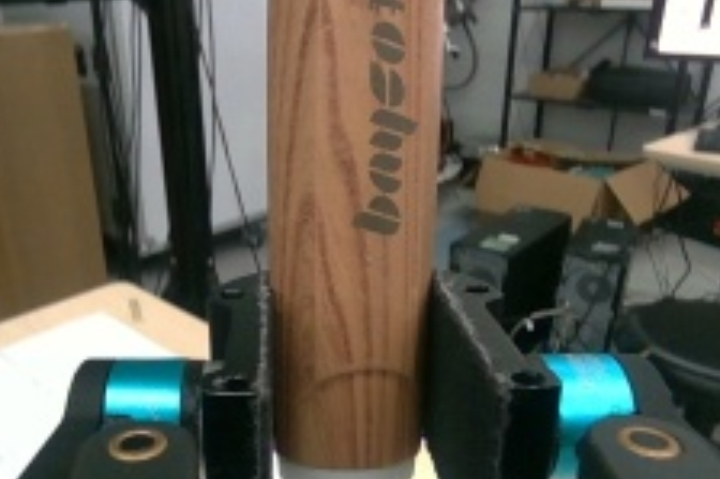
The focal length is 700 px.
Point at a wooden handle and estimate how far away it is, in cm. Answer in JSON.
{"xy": [355, 88], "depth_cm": 8.7}
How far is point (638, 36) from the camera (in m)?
2.943
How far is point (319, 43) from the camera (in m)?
0.086
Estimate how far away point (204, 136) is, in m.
1.604
